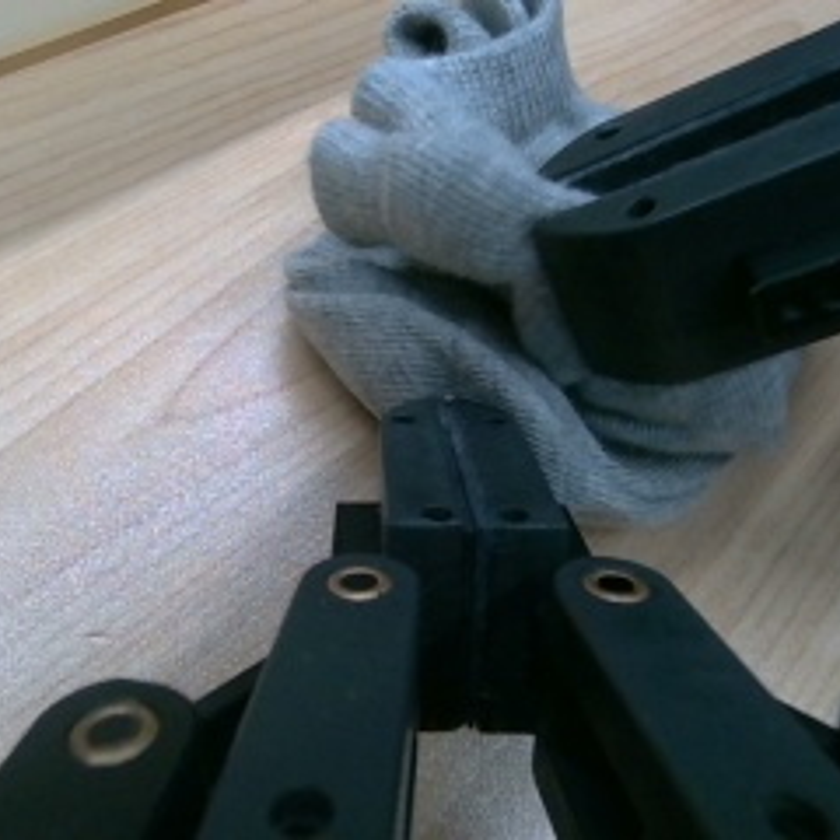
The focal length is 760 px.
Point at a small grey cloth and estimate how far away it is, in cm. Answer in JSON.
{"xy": [414, 292], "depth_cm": 9.7}
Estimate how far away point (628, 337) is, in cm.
8.4
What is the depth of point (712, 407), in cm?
10.2
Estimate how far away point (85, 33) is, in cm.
15.8
